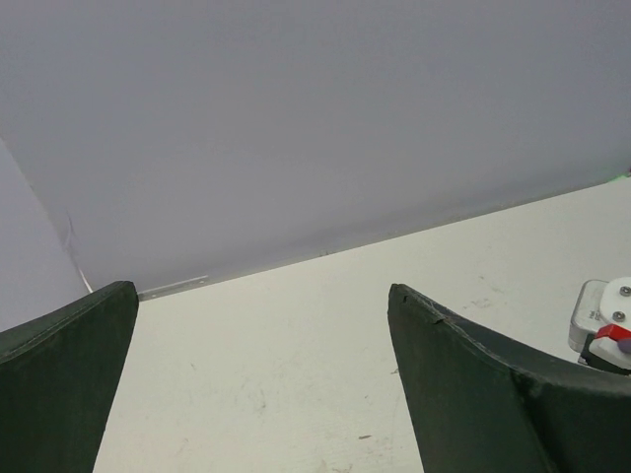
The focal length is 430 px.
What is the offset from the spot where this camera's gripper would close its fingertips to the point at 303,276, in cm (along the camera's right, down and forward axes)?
(-0.3, 4.8, 56.5)

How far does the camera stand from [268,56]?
62.0 cm

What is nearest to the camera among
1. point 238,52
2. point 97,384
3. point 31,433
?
point 31,433

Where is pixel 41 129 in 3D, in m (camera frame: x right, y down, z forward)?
(-0.417, -0.163, 0.612)

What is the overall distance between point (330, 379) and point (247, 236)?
0.335 m

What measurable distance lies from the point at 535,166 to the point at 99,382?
2.711 ft

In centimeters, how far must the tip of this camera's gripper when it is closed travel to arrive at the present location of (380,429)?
36.0

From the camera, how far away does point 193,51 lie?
23.58 inches

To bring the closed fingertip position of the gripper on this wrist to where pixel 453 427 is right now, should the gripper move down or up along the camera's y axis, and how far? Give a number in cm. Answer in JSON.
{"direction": "down", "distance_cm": 2.4}

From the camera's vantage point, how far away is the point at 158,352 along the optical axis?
61.5 cm

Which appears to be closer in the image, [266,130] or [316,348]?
[316,348]

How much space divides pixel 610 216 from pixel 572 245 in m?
0.104

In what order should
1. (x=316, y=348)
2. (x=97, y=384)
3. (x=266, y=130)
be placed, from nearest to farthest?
(x=97, y=384), (x=316, y=348), (x=266, y=130)

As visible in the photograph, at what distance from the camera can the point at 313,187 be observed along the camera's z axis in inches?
29.04

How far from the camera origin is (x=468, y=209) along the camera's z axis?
0.805 metres

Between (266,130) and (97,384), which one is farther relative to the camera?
(266,130)

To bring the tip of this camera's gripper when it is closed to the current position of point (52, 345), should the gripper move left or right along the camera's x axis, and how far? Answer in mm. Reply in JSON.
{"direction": "left", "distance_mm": 39}

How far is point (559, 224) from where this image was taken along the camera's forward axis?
70.0 cm

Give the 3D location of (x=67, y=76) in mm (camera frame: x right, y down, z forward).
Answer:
(-358, -232, 584)

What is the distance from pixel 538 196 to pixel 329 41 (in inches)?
18.65

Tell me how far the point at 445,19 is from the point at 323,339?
490mm

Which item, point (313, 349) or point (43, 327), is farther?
point (313, 349)

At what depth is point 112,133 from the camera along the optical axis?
634mm

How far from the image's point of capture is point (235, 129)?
66.5 centimetres

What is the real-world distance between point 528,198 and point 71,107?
2.578 feet

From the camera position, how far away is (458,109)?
0.712 metres

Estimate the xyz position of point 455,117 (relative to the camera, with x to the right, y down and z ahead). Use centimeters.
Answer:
(22.4, -19.3, 71.7)
